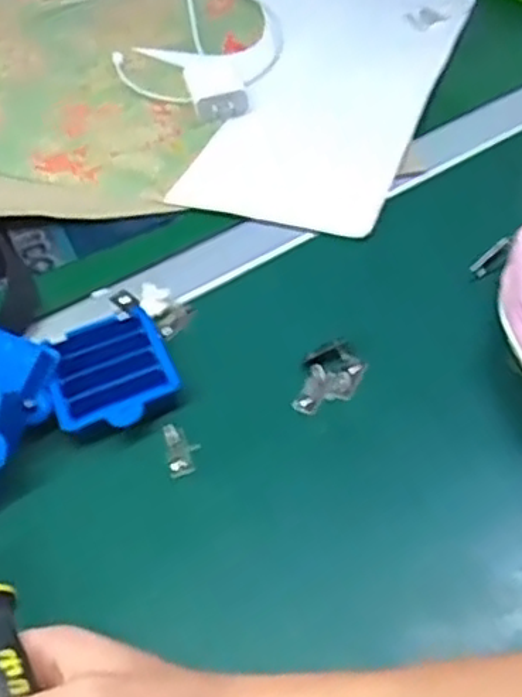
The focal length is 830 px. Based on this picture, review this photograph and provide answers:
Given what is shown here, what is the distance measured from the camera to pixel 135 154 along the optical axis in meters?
0.603

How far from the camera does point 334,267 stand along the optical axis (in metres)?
0.522

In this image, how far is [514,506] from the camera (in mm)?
397

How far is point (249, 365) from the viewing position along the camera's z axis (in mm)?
470

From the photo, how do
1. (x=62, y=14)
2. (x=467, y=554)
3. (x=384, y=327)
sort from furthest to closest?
1. (x=62, y=14)
2. (x=384, y=327)
3. (x=467, y=554)

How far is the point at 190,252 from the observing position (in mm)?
533

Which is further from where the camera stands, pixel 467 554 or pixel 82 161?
pixel 82 161

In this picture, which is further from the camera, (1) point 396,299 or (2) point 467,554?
(1) point 396,299

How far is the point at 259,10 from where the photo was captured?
72.4 centimetres

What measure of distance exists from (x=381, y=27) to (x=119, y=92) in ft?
0.774

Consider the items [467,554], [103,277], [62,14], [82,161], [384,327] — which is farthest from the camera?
[62,14]

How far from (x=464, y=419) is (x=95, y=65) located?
45.5cm

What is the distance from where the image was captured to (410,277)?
1.663 ft

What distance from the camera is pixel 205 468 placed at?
0.430 meters

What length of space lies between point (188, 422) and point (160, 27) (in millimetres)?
430

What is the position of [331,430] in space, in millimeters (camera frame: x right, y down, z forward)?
(37, 43, 439)

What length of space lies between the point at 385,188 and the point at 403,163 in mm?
28

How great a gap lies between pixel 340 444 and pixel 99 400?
0.424ft

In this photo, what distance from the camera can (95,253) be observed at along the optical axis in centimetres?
54.6

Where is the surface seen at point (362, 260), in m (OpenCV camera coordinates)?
(0.065, -0.056, 0.522)

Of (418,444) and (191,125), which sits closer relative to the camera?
(418,444)

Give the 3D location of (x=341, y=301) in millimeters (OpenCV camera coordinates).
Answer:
(49, -29, 501)

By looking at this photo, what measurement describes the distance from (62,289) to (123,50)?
0.934 ft
